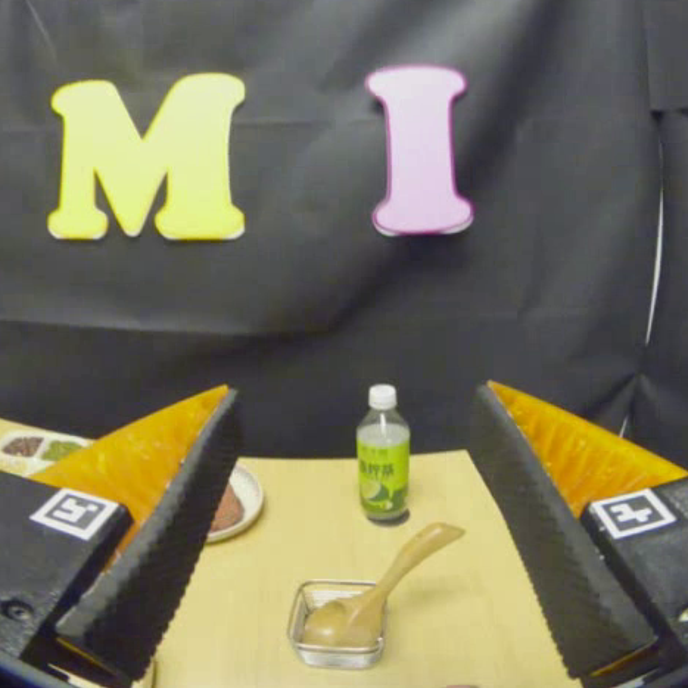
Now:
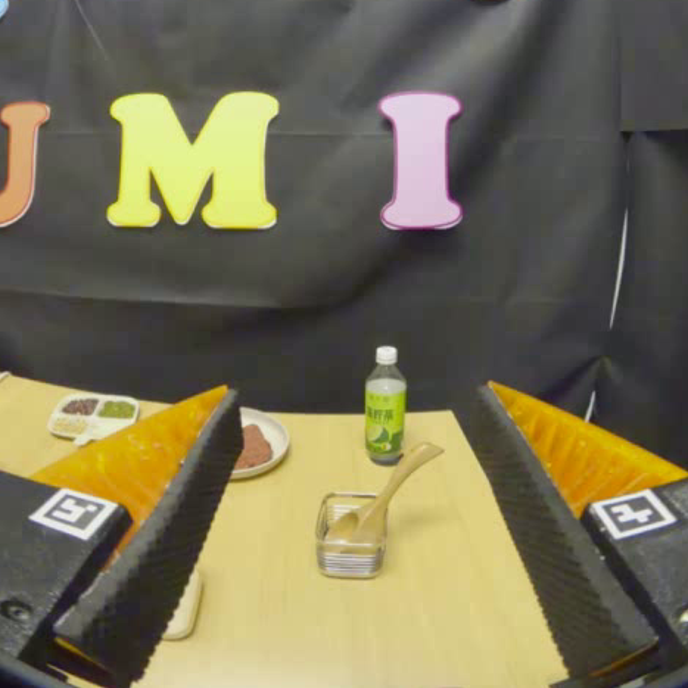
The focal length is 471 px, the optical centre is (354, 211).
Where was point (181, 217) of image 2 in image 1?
[132, 226]
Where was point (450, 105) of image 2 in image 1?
[452, 81]
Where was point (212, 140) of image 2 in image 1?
[166, 133]
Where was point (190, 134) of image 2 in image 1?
[140, 127]
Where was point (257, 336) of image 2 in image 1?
[227, 367]
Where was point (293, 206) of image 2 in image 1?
[265, 211]
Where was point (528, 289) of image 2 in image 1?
[552, 301]
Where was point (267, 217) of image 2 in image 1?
[233, 224]
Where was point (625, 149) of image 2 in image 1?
[657, 131]
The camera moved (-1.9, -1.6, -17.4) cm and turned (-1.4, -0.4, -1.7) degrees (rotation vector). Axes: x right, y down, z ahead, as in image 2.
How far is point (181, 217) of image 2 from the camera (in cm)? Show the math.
In image 1: (132, 226)
Lens distortion: too large to triangulate
Depth by eye ≈ 91.7 cm
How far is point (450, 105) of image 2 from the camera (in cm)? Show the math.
In image 1: (452, 81)
Lens distortion: too large to triangulate
Depth by eye ≈ 94.2 cm
